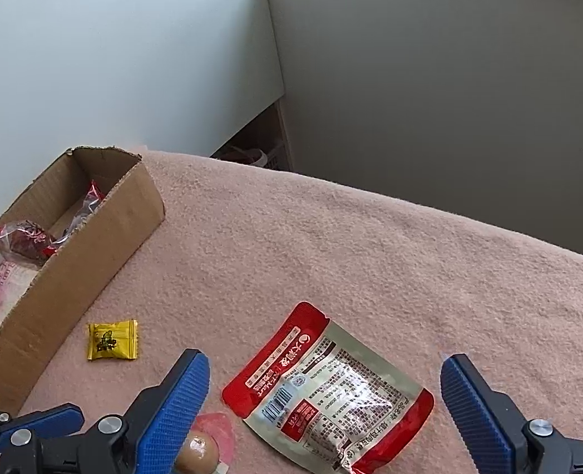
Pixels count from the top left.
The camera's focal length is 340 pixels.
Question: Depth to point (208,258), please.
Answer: It's roughly 9.9 inches from the lens.

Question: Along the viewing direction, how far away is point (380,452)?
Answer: Estimated at 5.2 inches.

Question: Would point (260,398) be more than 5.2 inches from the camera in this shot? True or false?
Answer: True

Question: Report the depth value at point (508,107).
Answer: Looks like 19.2 inches.

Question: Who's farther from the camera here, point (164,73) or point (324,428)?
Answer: Point (164,73) is the more distant one.

